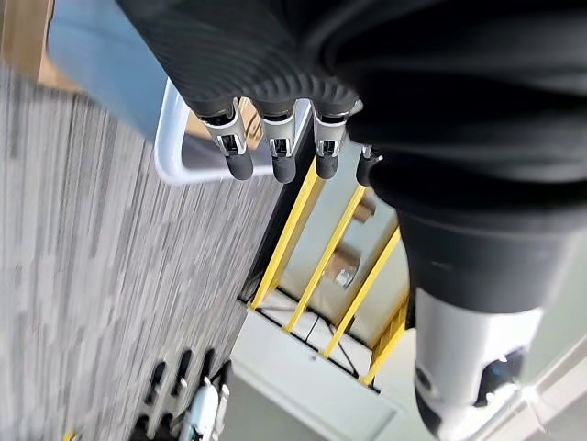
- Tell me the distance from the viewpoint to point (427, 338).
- 68 millimeters
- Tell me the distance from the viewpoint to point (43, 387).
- 886 millimeters
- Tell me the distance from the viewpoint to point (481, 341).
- 60 millimeters
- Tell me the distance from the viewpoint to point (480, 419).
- 68 millimeters
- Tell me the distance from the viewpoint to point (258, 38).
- 68 millimeters
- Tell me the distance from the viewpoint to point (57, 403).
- 986 millimeters
